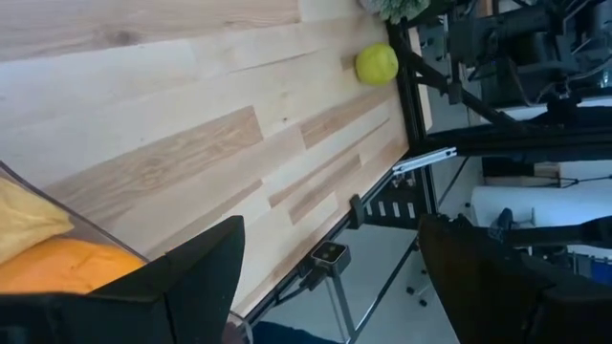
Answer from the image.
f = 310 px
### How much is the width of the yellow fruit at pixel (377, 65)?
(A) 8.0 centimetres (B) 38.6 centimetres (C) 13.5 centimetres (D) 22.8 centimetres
A

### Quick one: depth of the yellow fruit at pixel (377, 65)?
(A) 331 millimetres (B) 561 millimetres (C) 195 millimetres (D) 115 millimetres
B

